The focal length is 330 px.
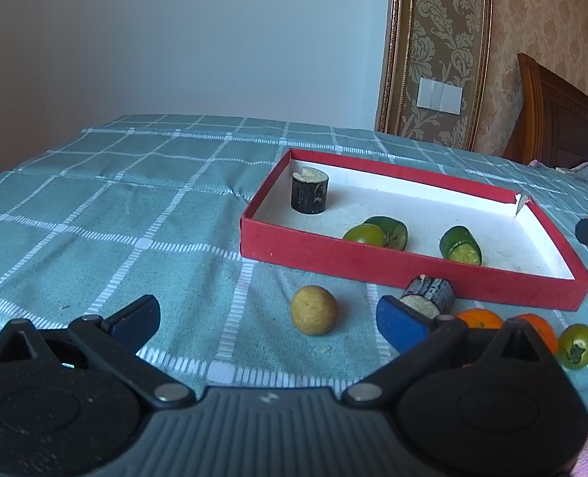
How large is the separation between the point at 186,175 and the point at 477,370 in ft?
1.188

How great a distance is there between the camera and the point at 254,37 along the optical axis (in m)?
0.737

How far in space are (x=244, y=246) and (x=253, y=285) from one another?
3.2 cm

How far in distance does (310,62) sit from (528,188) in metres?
0.625

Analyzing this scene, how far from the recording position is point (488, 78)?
3.007 ft

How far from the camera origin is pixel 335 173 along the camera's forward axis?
1.257 feet

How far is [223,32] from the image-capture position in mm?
715

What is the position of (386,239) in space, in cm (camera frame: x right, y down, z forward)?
(6.7, 0.1, 23.3)

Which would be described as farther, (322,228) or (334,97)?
(334,97)

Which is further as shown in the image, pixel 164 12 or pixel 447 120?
pixel 447 120

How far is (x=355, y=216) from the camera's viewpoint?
1.046 feet

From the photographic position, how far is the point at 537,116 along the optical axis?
90.3 cm

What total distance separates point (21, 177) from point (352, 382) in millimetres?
446

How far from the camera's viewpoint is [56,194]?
292mm

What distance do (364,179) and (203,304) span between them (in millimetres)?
256

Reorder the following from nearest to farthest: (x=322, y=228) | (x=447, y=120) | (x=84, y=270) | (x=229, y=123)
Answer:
(x=84, y=270)
(x=322, y=228)
(x=229, y=123)
(x=447, y=120)

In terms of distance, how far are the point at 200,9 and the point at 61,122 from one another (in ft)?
1.663

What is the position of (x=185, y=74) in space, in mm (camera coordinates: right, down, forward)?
(-281, -430, 755)

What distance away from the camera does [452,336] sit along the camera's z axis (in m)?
0.085

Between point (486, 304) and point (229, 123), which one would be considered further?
point (229, 123)

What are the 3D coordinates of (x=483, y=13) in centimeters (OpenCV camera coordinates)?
(63.2, -70.2, 73.9)

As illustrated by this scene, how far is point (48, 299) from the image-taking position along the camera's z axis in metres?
0.173

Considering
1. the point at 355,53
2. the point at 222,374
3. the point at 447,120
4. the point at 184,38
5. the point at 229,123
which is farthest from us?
the point at 447,120
